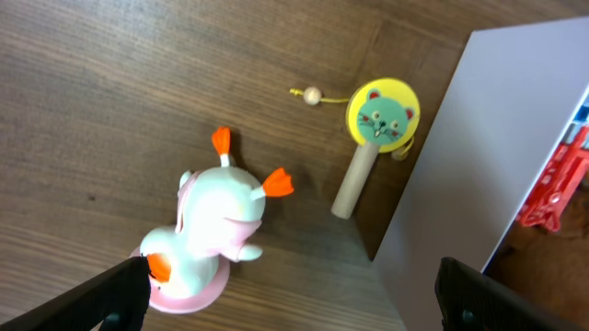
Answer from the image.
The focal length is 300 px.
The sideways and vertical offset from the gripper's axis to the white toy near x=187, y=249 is 7 centimeters left and 6 centimeters down.
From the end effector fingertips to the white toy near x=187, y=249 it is 11 centimeters.
